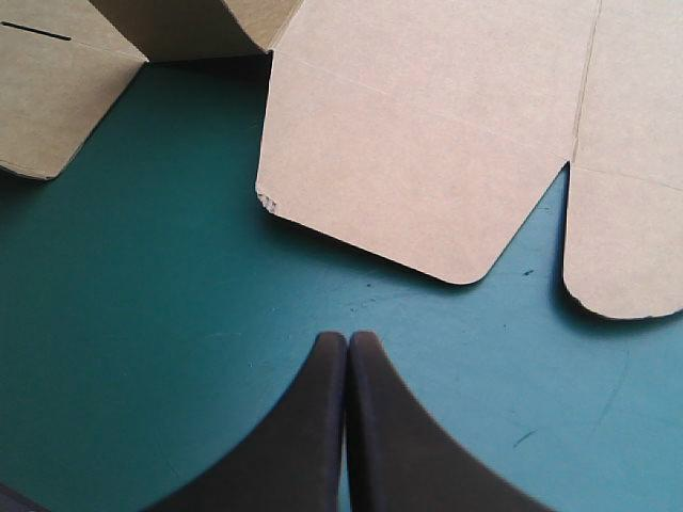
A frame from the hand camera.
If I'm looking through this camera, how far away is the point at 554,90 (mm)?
330 mm
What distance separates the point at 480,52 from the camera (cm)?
34.3 cm
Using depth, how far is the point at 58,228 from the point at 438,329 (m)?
0.203 m
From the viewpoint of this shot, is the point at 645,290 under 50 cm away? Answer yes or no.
yes
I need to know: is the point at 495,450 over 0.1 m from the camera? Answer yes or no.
yes
